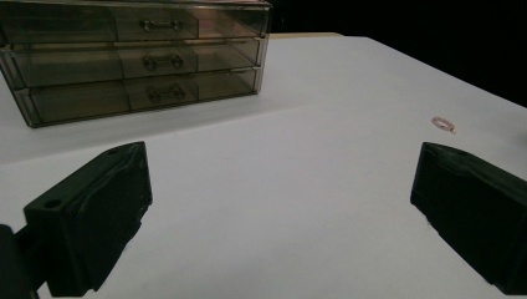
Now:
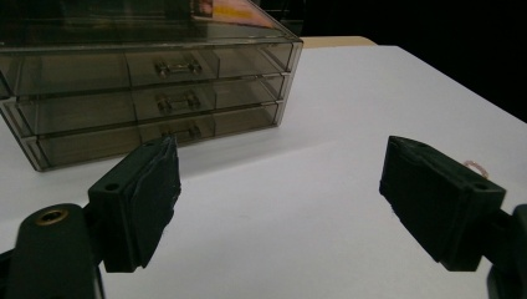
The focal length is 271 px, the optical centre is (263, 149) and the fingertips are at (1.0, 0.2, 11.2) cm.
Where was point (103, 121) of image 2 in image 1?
[92, 76]
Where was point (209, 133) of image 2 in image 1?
[193, 97]
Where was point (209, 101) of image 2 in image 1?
[191, 63]
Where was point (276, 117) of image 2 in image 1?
[255, 85]
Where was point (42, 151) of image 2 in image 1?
[35, 105]
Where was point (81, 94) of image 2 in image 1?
[71, 45]
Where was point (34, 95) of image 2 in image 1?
[28, 43]
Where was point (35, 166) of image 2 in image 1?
[27, 121]
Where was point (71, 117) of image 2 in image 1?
[62, 70]
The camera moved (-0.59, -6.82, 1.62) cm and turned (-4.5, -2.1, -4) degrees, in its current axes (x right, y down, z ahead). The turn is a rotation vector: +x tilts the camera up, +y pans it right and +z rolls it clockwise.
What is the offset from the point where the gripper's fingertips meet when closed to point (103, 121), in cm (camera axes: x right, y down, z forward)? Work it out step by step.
Match in image 1: (92, 76)
Lens distortion: small
With the camera's turn undone = (92, 76) rotated by (4.5, 2.1, 4) degrees = (108, 43)
Parallax in y = 43 - 121 = -78 px
Pixels from centre = 43 - 149 = -106 px
Depth = (focal length * move down - pixels from centre * move ahead) / parallax = (271 * (-6.82) - (-106) * 1.62) / (-78) = (-1848.22 - (-171.72)) / (-78) = -1676.5 / (-78) = 21.5 cm
Right of the camera = (x - centre x) * depth / focal length = (103 - 263) * 21.5 / 271 = -12.7 cm
Down from the camera = (y - centre y) * depth / focal length = (121 - 149) * 21.5 / 271 = -2.2 cm
From the fingertips = (right, down, depth) - fingertips = (-12.7, -2.2, 21.5) - (1.0, 0.2, 11.2) = (-13.7, -2.4, 10.3) cm
Would the fingertips close on that exact spot? no
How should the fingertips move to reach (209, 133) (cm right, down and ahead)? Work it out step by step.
Match in image 1: (193, 97)
Lens distortion: small
With the camera's turn undone = (193, 97) rotated by (4.5, 2.1, 4) degrees = (207, 71)
Parallax in y = 71 - 133 = -62 px
Pixels from centre = 71 - 149 = -78 px
Depth = (focal length * move down - pixels from centre * move ahead) / parallax = (271 * (-6.82) - (-78) * 1.62) / (-62) = (-1848.22 - (-126.36)) / (-62) = -1721.86 / (-62) = 27.8 cm
Right of the camera = (x - centre x) * depth / focal length = (209 - 263) * 27.8 / 271 = -5.5 cm
Down from the camera = (y - centre y) * depth / focal length = (133 - 149) * 27.8 / 271 = -1.6 cm
From the fingertips = (right, down, depth) - fingertips = (-5.5, -1.6, 27.8) - (1.0, 0.2, 11.2) = (-6.5, -1.8, 16.6) cm
Would the fingertips close on that exact spot? no
